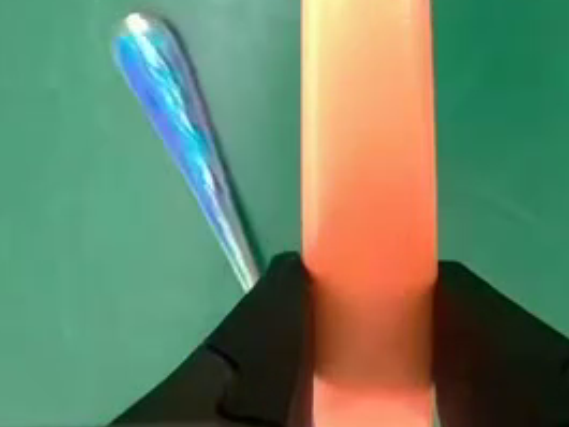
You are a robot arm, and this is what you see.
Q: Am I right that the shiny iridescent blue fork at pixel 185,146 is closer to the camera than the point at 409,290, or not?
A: no
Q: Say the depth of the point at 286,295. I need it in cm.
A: Looks like 9.2 cm.
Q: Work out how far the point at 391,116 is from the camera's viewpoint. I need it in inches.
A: Estimated at 3.8 in.
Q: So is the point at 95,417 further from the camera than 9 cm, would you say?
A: yes
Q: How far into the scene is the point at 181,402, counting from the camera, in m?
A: Its depth is about 0.065 m.
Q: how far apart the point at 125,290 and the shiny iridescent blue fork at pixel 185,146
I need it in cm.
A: Around 4.9 cm, point to point.
